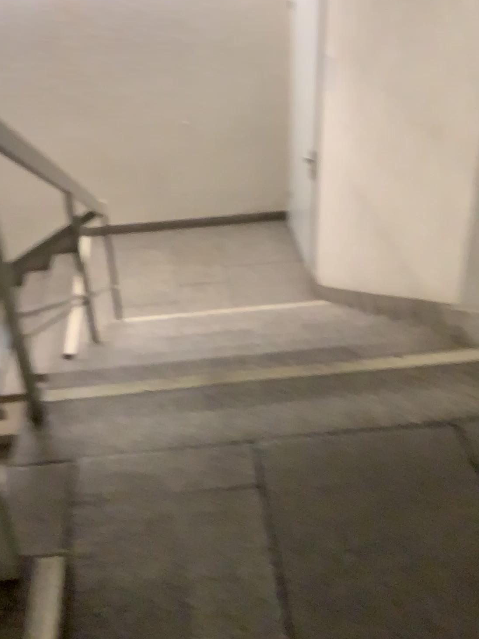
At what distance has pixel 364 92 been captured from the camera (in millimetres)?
4034

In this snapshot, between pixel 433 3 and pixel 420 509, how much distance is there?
2174mm

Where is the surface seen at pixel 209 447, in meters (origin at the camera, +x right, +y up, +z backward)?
(-0.08, -0.35, -1.95)

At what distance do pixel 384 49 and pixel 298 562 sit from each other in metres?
2.90

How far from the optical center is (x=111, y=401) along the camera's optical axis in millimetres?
2166

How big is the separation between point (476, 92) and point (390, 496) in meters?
1.52

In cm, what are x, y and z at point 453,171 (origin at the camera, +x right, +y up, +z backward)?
(84, 58, -279)

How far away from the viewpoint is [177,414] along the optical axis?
208 cm

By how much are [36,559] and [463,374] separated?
137 centimetres

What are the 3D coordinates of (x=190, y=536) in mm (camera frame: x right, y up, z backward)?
(-118, -516, -1703)

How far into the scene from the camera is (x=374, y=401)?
2.09 meters

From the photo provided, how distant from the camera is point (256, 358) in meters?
2.50

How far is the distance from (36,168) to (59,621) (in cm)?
124

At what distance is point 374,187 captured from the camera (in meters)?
3.89

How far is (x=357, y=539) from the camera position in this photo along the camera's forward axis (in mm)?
1687

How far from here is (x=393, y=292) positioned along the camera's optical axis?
12.1 ft

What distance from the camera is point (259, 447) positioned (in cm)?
195
